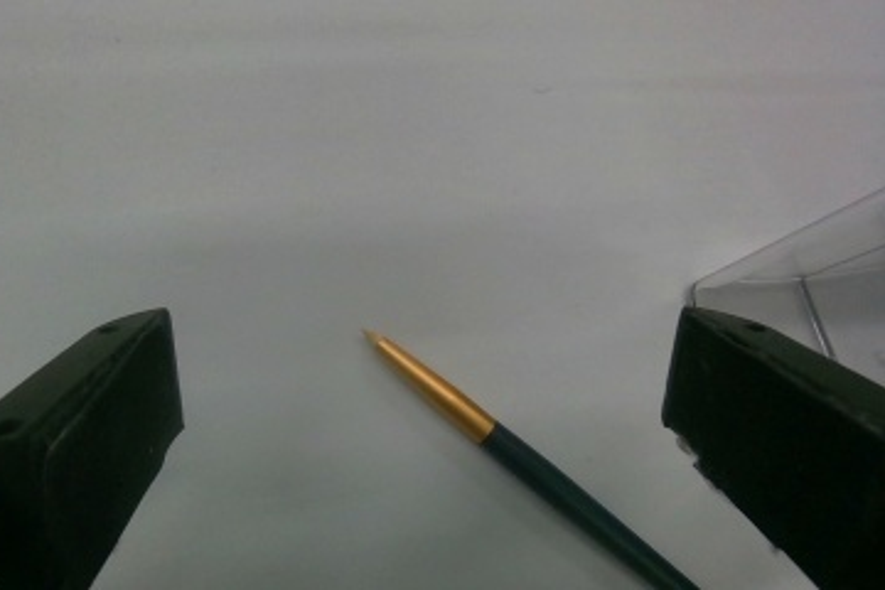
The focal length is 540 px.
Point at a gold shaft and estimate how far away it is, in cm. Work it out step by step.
Pixel: (446, 399)
Edges: (366, 331), (488, 434)
Size in pixels = √((488 - 366)² + (434 - 331)²) = 160 px
Physical size ≈ 4.0 cm
Depth = focal length · physical size / size in pixels = 540 · 4.0 / 160 = 13.5 cm
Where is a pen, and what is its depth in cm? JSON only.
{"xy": [537, 473], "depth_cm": 13.2}
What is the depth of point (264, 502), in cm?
12.3
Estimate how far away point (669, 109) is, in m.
0.184
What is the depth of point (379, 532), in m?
0.125
